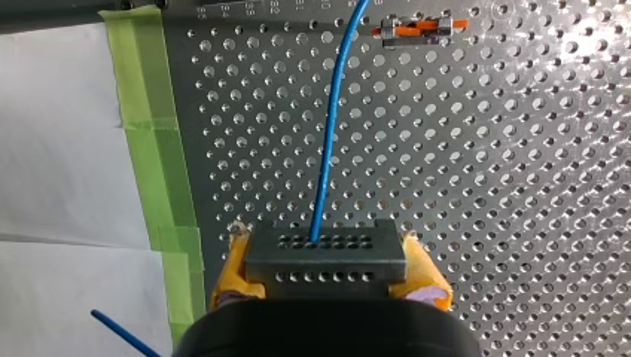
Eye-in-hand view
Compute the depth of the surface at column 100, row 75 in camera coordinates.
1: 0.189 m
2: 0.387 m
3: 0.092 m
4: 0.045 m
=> 2
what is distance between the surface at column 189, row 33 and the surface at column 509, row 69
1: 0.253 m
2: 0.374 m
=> 1
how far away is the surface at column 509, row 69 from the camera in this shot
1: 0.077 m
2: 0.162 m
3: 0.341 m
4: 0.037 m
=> 3
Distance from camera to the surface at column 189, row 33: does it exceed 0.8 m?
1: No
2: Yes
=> 1
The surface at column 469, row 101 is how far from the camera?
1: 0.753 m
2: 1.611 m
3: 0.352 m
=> 3
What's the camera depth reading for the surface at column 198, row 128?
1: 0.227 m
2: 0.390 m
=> 2
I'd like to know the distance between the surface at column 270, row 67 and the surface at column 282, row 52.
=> 0.015 m
